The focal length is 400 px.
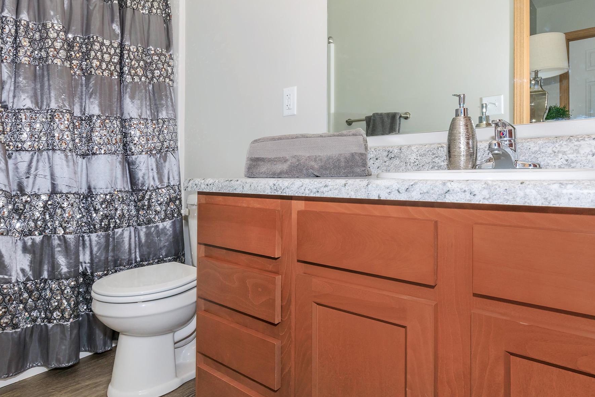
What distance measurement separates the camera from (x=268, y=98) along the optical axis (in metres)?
1.77

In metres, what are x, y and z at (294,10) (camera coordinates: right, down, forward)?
(-0.01, -0.80, 1.65)

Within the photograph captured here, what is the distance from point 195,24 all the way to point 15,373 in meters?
1.82

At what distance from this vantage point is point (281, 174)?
1193 millimetres

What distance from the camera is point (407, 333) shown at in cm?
76

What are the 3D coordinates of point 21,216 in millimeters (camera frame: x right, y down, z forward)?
(-1123, 72, 1599)

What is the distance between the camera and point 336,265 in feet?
2.84

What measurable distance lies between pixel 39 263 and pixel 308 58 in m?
1.40

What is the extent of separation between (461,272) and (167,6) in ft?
6.87

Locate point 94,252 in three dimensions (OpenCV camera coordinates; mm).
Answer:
(-935, 245, 1818)

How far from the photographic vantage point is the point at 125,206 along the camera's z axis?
1.90m

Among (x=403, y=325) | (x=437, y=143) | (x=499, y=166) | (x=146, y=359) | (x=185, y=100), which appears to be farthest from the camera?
(x=185, y=100)

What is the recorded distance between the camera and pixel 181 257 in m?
2.14

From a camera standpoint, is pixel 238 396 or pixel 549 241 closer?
pixel 549 241

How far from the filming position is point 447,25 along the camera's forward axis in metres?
1.28

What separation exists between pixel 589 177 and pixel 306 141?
0.69 m

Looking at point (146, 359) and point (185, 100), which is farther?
point (185, 100)

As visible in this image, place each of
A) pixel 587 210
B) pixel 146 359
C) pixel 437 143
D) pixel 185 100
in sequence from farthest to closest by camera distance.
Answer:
pixel 185 100
pixel 146 359
pixel 437 143
pixel 587 210

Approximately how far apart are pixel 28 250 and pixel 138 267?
444mm

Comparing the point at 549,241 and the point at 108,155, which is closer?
the point at 549,241

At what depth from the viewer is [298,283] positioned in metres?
0.95

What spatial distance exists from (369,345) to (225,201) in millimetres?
556

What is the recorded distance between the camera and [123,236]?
1898 mm
